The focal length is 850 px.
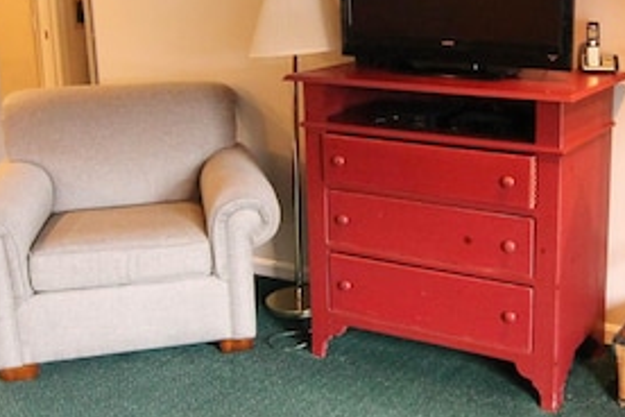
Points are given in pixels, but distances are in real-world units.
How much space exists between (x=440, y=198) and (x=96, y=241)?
1151 mm

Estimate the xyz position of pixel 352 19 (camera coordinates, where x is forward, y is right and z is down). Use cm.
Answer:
(291, 14, -65)

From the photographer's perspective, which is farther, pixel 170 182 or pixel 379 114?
pixel 170 182

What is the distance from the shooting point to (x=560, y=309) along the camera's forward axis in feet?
8.21

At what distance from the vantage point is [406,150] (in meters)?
2.65

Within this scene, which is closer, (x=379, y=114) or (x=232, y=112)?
(x=379, y=114)

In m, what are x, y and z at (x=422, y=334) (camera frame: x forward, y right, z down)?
(2.79, 0.36, 0.41)

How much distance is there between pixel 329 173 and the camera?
2.85 m

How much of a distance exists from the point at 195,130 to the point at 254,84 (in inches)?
13.9

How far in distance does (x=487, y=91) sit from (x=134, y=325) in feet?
4.67

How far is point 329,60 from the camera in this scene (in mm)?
3422

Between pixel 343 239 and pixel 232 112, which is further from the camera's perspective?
pixel 232 112

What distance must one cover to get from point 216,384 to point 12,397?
62 centimetres

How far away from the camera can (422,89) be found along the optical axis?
259 cm

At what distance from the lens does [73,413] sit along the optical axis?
283 cm

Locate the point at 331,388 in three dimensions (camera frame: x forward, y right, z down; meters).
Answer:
(2.83, 0.07, 0.58)

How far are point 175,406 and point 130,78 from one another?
5.61 feet

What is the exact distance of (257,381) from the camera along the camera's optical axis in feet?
9.57

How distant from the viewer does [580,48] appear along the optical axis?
2.70m

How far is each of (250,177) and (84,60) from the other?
3220 millimetres

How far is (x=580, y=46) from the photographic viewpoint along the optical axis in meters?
2.71
